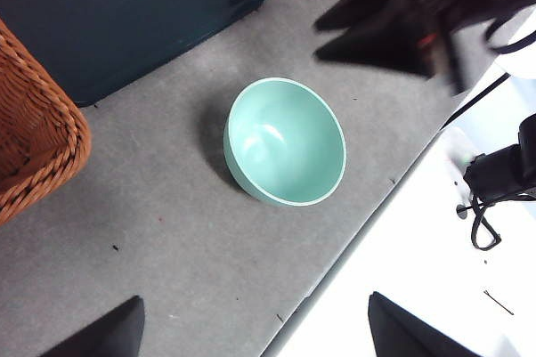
**Question:** How far should the end effector advance along its axis to be level with the bowl near (285, 141)? A rough figure will do. Answer in a sentence.
**Answer:** Depth-wise, along the approach, the bowl near (285, 141) lies in front of the fingers by 31 cm.

**Question:** Estimate the distance from the fingertips to the basket near (10, 128). A rough figure will do. Answer in a sentence.
**Answer:** Measured from the fingertips, the basket near (10, 128) is 27 cm away.

**Question:** Does reaching the bowl near (285, 141) mean moving the hand left or right? Tell me briefly.
**Answer:** The bowl near (285, 141) lies to the gripper's right.

